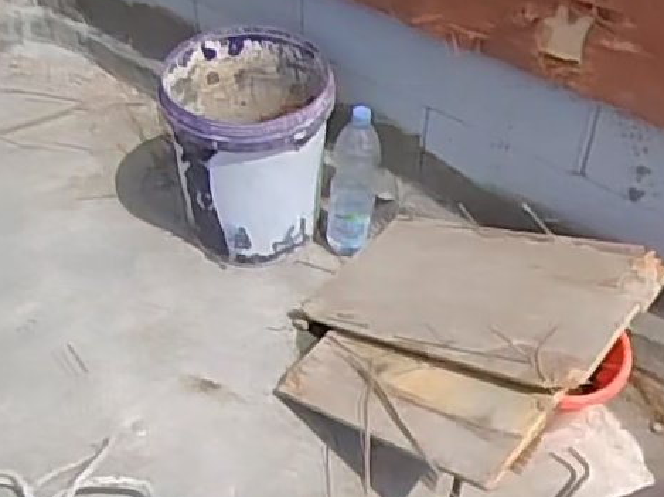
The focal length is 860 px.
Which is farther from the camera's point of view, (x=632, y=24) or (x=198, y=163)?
(x=198, y=163)

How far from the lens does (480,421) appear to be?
1162 millimetres

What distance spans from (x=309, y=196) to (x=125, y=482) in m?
0.574

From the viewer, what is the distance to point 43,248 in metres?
1.630

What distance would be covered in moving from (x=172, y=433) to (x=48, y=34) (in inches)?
43.34

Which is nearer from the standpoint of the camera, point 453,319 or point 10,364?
point 453,319

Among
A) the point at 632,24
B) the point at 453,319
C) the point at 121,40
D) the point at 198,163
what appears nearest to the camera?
the point at 632,24

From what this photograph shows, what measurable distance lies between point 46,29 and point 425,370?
1.285 meters

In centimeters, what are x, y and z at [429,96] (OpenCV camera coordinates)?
(16.7, -25.9, 146.7)

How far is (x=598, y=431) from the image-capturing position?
53.86 inches

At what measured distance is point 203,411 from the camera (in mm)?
1391

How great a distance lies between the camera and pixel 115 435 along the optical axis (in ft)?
4.427

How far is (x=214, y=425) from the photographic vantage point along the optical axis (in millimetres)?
1375

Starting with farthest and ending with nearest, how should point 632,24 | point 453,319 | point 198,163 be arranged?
point 198,163, point 453,319, point 632,24

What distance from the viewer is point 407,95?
1.491m

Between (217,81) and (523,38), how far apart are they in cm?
57.9

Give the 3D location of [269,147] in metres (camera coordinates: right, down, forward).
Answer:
(-0.101, -0.163, 1.391)

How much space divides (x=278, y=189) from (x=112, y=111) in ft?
1.936

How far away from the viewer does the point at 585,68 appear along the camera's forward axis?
4.001ft

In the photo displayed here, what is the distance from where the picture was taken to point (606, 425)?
1.377m

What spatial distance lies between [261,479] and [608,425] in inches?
21.70

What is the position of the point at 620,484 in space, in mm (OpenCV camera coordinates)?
(436, 357, 1319)
